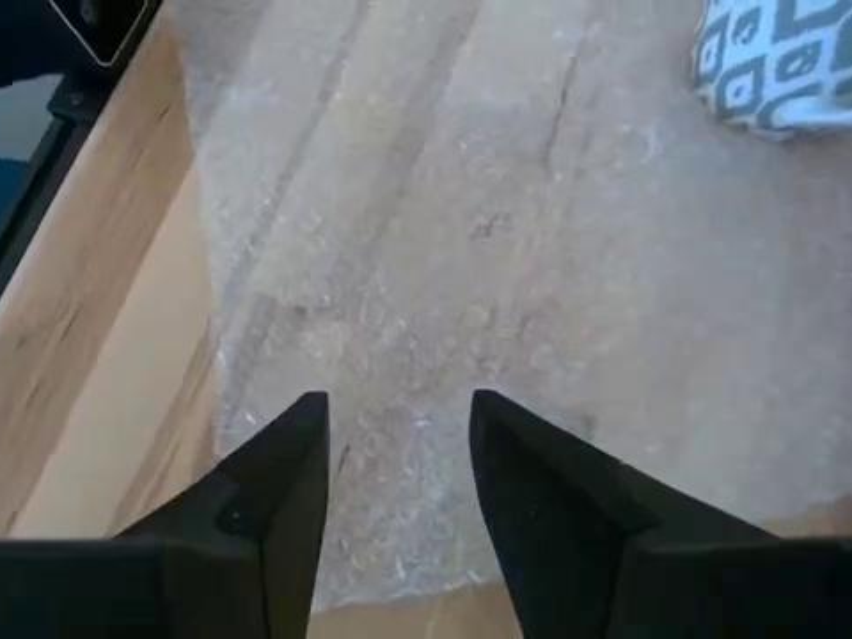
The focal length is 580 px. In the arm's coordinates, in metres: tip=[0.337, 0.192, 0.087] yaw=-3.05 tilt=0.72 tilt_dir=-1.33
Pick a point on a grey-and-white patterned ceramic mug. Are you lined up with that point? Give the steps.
Grey-and-white patterned ceramic mug: at (813, 77)
Spot straight below the gripper: (415, 470)
Offset right in the image ≈ 0.126 m
Offset up in the image ≈ 0.111 m
Image right, in the arm's axes = (cos(yaw), sin(yaw)) = (cos(-3.05), sin(-3.05)) = (-0.996, -0.091)
Image up, in the arm's axes = (-sin(yaw), cos(yaw)) = (0.091, -0.996)
Move = offset right · image right + offset up · image up = 0.126 · (-0.996, -0.091) + 0.111 · (0.091, -0.996) = (-0.115, -0.122) m
Goal = tip + move = (0.337, 0.192) + (-0.115, -0.122) = (0.222, 0.070) m
Length of the move = √((-0.115)² + (-0.122)²) = 0.168 m
Lined up (within 0.02 m)? 0.168 ≥ 0.02, so no
